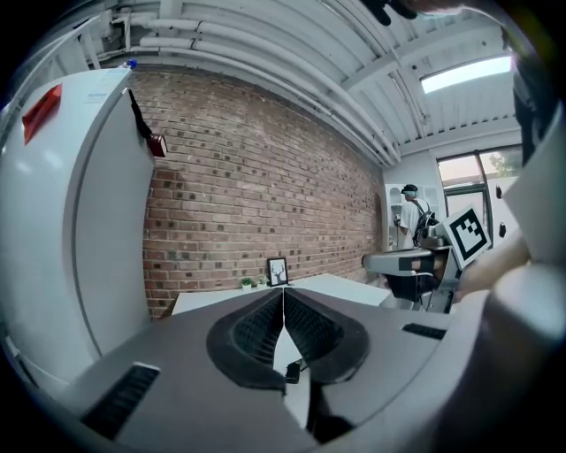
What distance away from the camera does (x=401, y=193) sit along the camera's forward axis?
5.024 feet

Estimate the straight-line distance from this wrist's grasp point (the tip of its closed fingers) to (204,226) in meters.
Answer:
0.786

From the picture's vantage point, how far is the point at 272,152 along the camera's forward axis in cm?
100.4

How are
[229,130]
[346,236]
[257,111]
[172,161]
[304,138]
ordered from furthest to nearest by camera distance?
[346,236]
[304,138]
[257,111]
[229,130]
[172,161]

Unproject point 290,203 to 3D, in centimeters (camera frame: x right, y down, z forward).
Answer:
(6.3, -17.0, 107.2)

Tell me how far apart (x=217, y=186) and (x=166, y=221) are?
369 mm

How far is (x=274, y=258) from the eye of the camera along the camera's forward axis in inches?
37.84

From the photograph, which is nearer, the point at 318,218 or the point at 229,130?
the point at 229,130

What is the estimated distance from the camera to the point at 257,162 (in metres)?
0.932

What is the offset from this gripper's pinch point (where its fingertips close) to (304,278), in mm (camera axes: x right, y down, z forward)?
(183, 414, 1000)

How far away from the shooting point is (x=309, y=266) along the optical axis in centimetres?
115.2

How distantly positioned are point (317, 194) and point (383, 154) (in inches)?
71.33

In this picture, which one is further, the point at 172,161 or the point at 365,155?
the point at 365,155

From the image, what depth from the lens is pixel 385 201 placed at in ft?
5.941

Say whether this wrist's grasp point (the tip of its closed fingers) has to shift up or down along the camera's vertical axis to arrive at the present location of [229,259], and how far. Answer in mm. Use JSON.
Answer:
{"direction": "down", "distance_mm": 169}

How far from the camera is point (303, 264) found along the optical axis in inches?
44.25

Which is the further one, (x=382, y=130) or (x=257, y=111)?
(x=382, y=130)

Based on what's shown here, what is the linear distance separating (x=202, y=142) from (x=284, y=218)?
79.2 cm

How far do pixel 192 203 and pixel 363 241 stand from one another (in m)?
1.985

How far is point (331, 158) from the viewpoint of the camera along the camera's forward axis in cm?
141.0

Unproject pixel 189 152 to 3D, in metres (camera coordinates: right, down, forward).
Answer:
(-0.587, -0.457, 0.683)

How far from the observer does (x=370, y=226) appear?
6.146 feet

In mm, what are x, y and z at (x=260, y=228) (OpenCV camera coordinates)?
(-157, 27, 928)

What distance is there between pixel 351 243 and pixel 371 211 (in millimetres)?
840

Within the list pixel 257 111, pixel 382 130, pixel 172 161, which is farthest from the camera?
pixel 382 130

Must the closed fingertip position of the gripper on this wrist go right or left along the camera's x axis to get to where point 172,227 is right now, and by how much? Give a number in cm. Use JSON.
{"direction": "left", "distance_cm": 63.4}

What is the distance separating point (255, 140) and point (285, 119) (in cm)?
45.7
